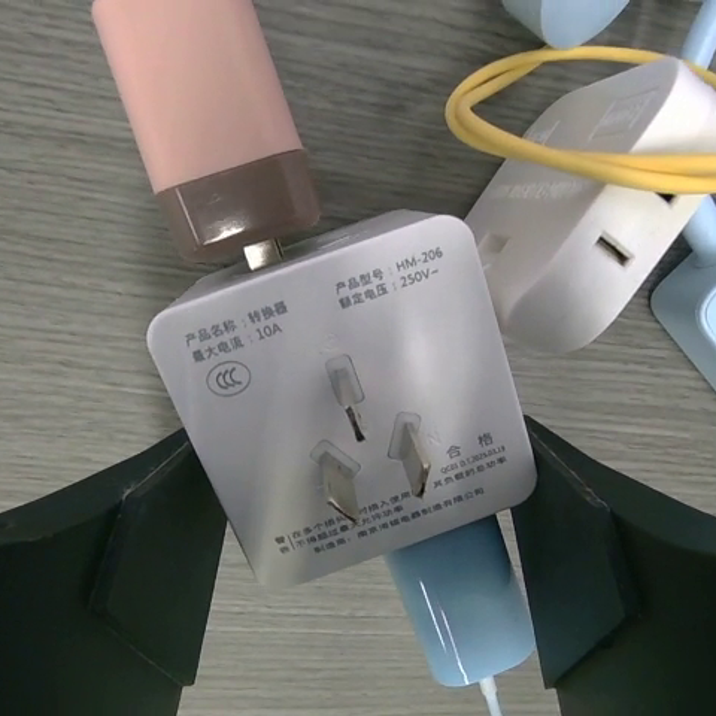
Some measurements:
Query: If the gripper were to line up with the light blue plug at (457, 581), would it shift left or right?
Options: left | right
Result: right
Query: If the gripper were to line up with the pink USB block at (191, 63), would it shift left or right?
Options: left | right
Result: left
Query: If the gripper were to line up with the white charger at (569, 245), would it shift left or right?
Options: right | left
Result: right
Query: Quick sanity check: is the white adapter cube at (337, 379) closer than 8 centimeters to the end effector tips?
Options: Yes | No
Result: Yes
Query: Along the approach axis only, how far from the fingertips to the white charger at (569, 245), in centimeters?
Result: 0.7 centimeters.
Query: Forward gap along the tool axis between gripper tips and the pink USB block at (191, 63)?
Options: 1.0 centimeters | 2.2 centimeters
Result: 2.2 centimeters
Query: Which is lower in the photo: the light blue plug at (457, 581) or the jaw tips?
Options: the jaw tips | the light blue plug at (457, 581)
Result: the light blue plug at (457, 581)
